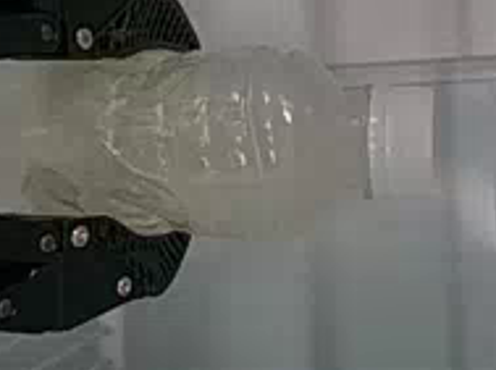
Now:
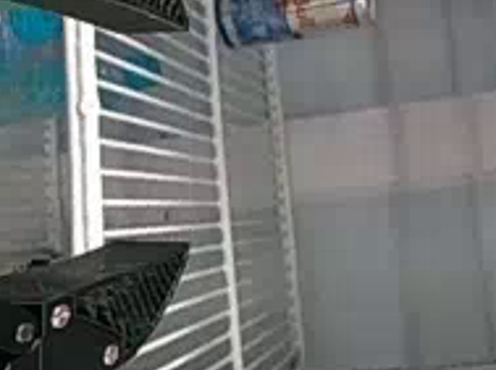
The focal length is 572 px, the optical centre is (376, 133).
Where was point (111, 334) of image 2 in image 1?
on the gripper
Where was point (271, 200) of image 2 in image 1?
hidden
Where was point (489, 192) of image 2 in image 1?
[477, 99]
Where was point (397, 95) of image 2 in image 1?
out of view
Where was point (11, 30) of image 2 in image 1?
out of view
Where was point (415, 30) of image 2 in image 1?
out of view
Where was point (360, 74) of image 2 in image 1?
out of view
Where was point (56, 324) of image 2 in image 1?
on the gripper
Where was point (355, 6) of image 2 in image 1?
out of view
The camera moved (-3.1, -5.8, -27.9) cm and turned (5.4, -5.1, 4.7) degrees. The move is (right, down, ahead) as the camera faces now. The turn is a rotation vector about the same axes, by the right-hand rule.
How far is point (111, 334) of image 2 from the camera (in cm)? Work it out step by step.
Same point in image 1: it moves with the camera, so can't triangulate
Estimated depth: about 14.1 cm
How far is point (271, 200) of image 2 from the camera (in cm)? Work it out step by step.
Same point in image 1: hidden, so can't triangulate
Estimated depth: about 63.5 cm
